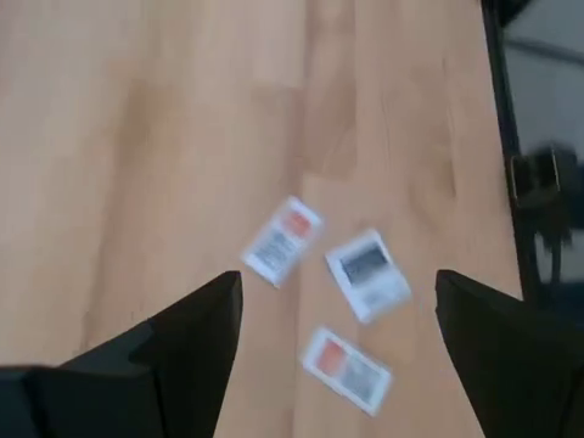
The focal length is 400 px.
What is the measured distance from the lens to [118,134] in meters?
0.296

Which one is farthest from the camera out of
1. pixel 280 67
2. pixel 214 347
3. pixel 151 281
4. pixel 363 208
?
pixel 280 67

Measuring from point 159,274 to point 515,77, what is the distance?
0.396 metres

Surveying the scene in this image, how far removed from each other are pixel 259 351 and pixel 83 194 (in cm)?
16.4

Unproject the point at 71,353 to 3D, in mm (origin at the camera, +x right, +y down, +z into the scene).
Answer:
(-137, 83, 246)

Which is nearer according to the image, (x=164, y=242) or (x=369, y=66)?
(x=164, y=242)

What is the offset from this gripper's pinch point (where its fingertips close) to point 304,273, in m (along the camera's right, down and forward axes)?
(-0.004, 0.020, 0.184)

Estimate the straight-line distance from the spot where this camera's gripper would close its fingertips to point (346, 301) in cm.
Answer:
19.0

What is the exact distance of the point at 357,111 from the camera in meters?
0.348

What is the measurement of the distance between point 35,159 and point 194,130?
0.110 m

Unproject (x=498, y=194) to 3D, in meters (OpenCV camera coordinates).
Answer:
(0.189, -0.023, 0.354)

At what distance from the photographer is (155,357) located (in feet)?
0.201

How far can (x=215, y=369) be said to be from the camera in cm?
8.5

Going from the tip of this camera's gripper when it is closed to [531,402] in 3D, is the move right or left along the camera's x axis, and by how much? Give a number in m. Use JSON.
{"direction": "right", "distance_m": 0.028}

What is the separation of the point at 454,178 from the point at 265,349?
8.71 inches

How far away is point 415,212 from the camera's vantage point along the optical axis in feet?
1.079

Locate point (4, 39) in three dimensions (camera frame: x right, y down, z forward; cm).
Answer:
(-21.5, -13.4, 30.1)

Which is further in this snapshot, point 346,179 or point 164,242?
point 346,179

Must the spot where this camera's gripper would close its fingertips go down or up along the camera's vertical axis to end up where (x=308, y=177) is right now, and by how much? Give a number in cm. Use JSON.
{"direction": "up", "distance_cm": 5.4}

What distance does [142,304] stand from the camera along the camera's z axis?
10.38 inches

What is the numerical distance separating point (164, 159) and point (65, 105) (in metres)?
0.083

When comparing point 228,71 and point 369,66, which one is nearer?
point 228,71

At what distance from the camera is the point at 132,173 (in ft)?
0.950

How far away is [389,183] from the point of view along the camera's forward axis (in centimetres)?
33.3

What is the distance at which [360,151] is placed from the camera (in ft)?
1.102

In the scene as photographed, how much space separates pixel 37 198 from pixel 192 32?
0.182 metres

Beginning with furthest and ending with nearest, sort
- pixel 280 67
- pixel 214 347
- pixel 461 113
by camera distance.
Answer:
pixel 461 113 → pixel 280 67 → pixel 214 347
